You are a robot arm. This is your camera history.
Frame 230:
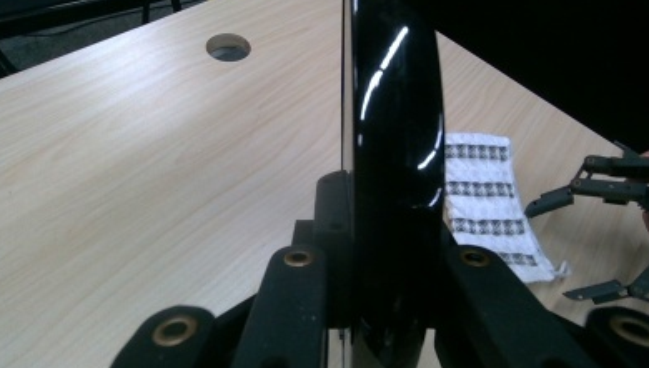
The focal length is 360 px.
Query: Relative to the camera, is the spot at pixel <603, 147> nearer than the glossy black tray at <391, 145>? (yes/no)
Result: No
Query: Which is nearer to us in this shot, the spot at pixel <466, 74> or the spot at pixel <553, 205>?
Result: spot at pixel <553, 205>
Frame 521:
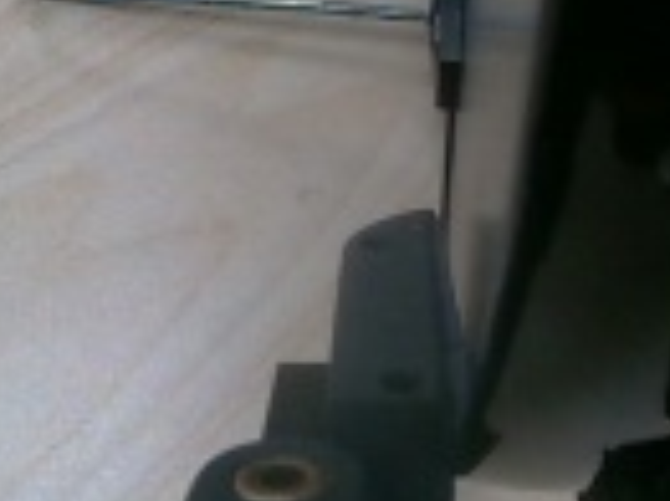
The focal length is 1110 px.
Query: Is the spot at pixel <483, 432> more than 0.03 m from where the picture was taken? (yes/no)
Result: Yes
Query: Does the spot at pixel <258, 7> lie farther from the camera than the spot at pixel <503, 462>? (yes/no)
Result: Yes
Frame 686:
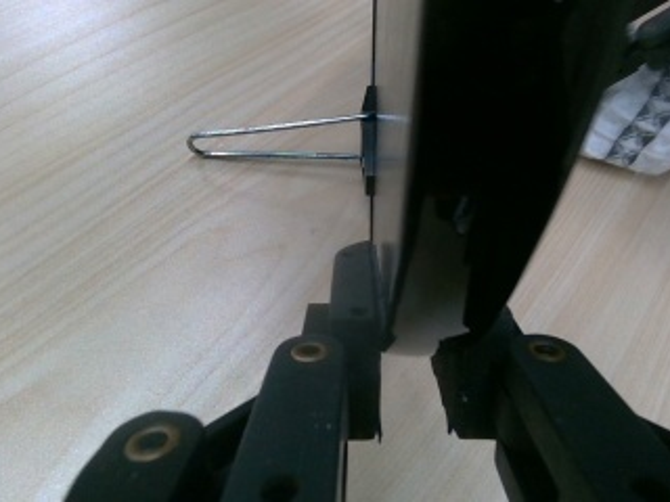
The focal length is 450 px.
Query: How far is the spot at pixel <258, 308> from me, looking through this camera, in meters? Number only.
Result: 0.164
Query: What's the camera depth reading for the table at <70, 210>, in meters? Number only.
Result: 0.169
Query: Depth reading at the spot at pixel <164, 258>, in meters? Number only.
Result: 0.167
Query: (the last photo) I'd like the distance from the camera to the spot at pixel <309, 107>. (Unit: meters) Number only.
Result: 0.206
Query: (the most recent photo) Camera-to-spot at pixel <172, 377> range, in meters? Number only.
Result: 0.150
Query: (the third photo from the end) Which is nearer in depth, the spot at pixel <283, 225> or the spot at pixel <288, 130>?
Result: spot at pixel <283, 225>
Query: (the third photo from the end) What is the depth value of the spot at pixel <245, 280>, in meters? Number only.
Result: 0.273
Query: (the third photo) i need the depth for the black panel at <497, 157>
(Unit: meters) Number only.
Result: 0.043
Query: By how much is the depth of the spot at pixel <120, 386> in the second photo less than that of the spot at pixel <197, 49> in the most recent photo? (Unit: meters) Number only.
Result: 0.049
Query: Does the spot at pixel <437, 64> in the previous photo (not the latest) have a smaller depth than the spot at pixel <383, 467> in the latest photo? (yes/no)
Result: No
